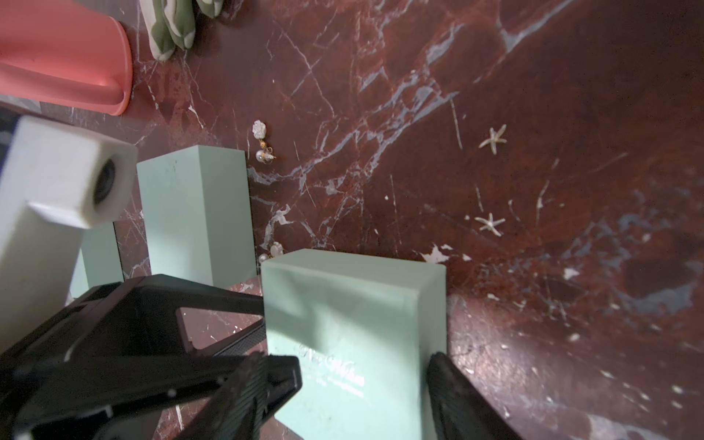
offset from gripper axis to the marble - right 1.7 cm / up 8.9 cm
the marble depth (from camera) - 13.0 cm
